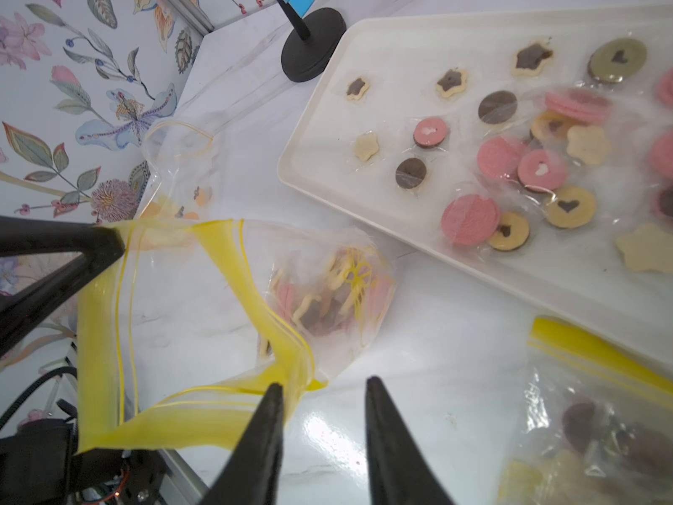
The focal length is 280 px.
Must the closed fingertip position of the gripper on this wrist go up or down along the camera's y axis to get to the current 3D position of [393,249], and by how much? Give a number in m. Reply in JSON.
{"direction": "up", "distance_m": 0.051}

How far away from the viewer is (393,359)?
0.262 meters

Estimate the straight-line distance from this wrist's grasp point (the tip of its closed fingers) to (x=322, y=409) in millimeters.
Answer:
209

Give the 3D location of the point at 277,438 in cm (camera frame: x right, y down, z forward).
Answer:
(-1.8, 5.0, 8.3)

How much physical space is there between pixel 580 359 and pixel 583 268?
5.8 centimetres

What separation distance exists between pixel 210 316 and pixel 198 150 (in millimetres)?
307

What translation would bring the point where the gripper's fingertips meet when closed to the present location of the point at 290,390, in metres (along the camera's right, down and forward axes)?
(-0.017, 0.014, 0.038)

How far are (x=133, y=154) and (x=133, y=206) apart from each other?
0.110 metres

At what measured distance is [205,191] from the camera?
47.5 centimetres

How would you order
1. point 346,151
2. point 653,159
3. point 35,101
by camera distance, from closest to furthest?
point 653,159, point 346,151, point 35,101

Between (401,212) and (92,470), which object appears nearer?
(401,212)

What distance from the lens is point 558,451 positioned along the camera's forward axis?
0.630 ft

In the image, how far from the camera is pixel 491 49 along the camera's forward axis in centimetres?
28.5

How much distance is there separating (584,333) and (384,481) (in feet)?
0.679

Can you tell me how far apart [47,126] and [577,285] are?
0.797m

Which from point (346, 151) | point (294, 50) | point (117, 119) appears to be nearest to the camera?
point (346, 151)

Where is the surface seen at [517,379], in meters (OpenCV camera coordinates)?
(0.130, 0.086, 0.218)

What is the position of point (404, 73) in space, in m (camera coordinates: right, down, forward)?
(0.078, -0.195, 0.330)

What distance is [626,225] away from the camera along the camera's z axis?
0.204m

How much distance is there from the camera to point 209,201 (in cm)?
46.2

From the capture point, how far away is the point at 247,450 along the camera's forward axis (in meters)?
0.068

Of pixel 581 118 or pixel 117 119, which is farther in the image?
pixel 117 119

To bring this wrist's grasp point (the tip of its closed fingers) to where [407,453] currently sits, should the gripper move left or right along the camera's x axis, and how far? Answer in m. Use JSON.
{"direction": "right", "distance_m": 0.022}

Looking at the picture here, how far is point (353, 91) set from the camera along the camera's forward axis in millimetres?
359

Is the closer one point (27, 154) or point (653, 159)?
point (653, 159)

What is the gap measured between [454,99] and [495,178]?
0.321ft

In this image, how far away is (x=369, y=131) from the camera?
0.333 meters
